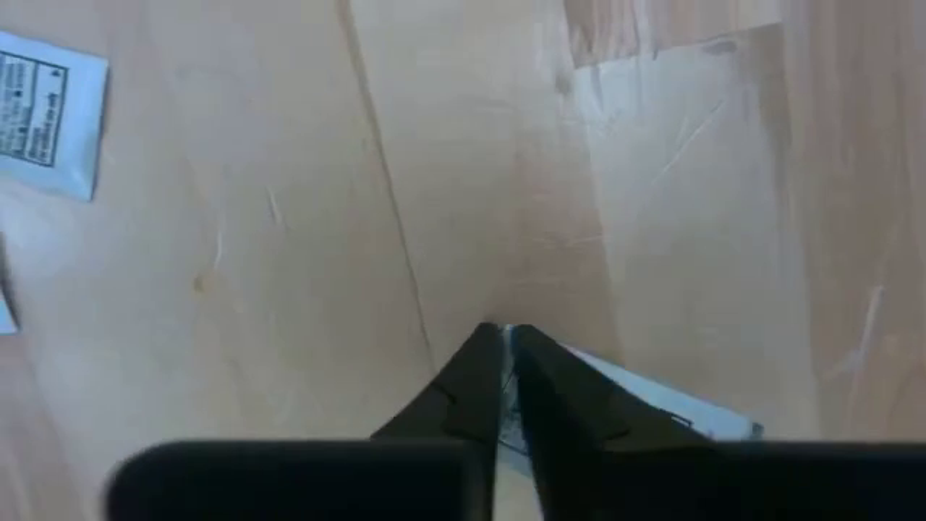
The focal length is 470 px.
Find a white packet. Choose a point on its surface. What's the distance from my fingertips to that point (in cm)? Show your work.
Where the fingertips would meet: at (509, 341), depth ≈ 10.9 cm
White packet: at (52, 78), depth ≈ 7.8 cm
Forward = object depth − fingertip depth = 7.8 − 10.9 = -3.1 cm
Right of the fingertips ≈ -7.9 cm
Down from the fingertips ≈ -4.9 cm
Distance = √(forward² + right² + down²) = √((-3.1)² + (-7.9)² + (-4.9)²) = 9.8 cm
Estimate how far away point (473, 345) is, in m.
0.090
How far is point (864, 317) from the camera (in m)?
0.087
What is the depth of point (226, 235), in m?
0.081
